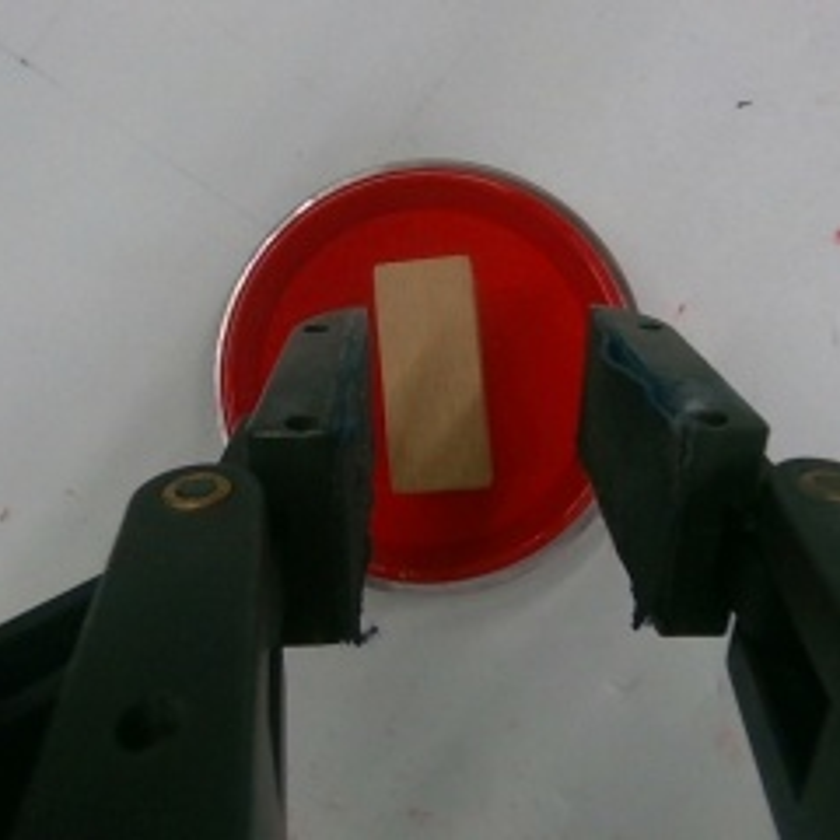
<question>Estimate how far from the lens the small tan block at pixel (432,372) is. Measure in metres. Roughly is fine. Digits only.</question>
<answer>0.11</answer>
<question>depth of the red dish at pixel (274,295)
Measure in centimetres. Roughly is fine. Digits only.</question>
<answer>14</answer>
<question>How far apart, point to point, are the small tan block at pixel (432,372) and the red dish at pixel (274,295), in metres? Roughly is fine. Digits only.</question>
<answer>0.05</answer>
